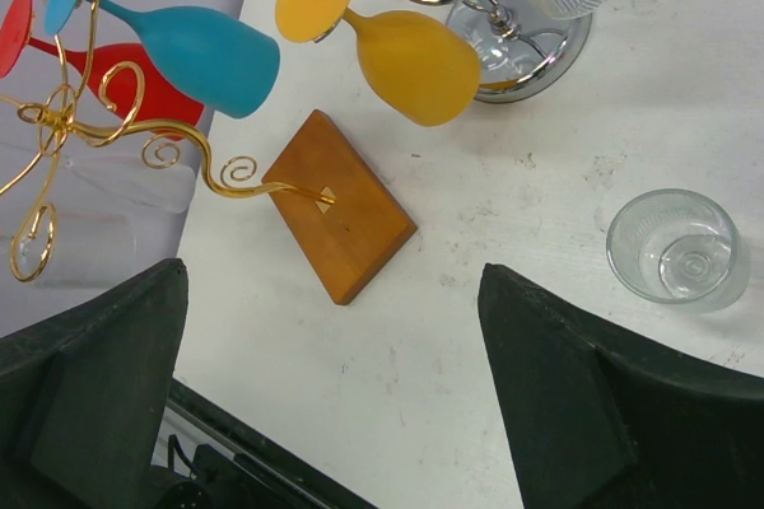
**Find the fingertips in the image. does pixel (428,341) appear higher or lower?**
Lower

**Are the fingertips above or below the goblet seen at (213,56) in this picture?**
Below

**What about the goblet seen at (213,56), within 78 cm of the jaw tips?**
Yes

